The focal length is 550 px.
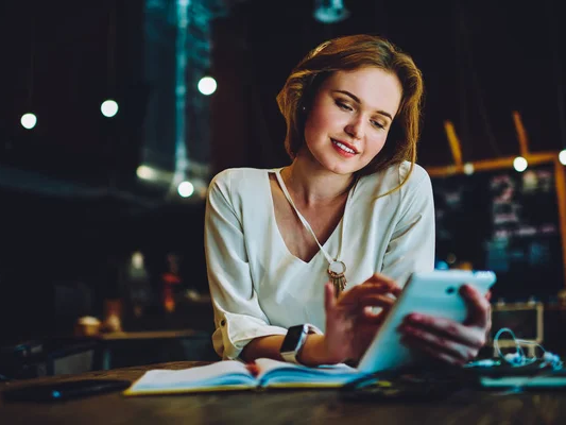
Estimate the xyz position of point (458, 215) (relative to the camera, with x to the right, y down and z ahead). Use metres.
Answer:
(2.05, 0.03, 6.46)

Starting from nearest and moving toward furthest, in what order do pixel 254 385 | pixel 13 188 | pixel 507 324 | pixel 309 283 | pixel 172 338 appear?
pixel 254 385 < pixel 309 283 < pixel 172 338 < pixel 507 324 < pixel 13 188

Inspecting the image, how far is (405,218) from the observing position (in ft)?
4.73

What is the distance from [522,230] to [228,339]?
18.6ft

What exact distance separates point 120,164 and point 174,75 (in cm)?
217

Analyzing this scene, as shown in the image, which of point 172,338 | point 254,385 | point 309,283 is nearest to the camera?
point 254,385

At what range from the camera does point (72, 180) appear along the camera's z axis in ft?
20.6

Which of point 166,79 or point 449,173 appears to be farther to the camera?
point 166,79

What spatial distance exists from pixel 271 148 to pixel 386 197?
633 centimetres

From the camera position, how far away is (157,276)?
9103 mm

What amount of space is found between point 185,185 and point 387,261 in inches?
173

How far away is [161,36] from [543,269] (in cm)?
583

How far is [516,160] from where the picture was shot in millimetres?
5065

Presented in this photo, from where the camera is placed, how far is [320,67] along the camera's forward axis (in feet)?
4.86

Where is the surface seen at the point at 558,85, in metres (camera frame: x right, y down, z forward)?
(3.09, -1.42, 6.20)

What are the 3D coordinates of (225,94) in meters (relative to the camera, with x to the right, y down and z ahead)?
(-0.82, -1.69, 7.89)

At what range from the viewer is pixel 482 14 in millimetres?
6260

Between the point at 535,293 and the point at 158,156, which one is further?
the point at 158,156

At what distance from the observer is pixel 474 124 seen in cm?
670

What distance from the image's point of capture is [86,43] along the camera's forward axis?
20.3 feet

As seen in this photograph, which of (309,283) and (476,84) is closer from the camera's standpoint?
(309,283)

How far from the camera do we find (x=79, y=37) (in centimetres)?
607

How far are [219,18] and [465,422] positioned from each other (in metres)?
7.94
